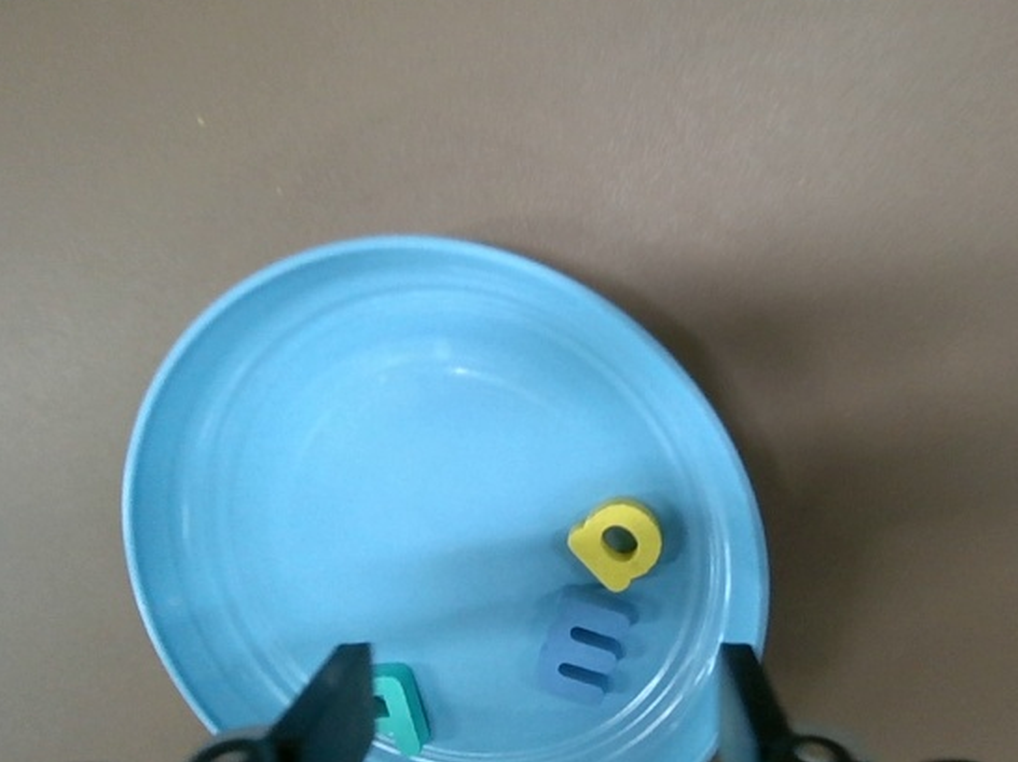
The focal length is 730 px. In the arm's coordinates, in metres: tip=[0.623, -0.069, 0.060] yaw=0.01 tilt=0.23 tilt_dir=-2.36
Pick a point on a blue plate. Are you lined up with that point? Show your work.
Blue plate: at (375, 440)
Spot straight below the gripper: (584, 565)
Offset right in the picture ≈ -0.067 m
Offset up in the picture ≈ 0.035 m
Picture right, in the arm's axes = (cos(yaw), sin(yaw)) = (cos(0.01), sin(0.01)) = (1.000, 0.010)
Picture up, in the arm's axes = (-sin(yaw), cos(yaw)) = (-0.010, 1.000)
Move = offset right × picture right + offset up × picture up = -0.067 × (1.000, 0.010) + 0.035 × (-0.010, 1.000) = (-0.067, 0.034) m
New position = tip + move = (0.623, -0.069) + (-0.067, 0.034) = (0.556, -0.035) m
Length of the move = √((-0.067)² + 0.034²) = 0.075 m
Lined up (within 0.02 m)? 0.075 ≥ 0.02, so no
